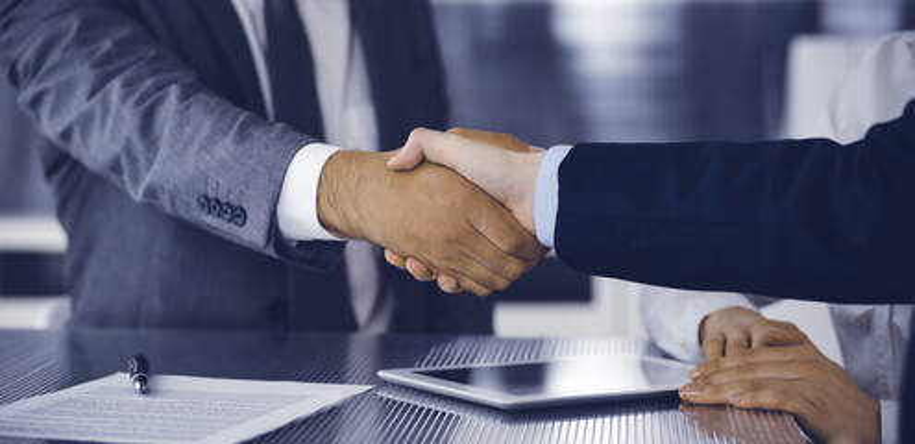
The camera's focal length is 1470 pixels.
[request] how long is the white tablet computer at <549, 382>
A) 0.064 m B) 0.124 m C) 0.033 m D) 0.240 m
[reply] D) 0.240 m
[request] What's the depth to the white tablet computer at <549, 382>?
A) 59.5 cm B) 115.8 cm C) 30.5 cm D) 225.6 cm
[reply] B) 115.8 cm
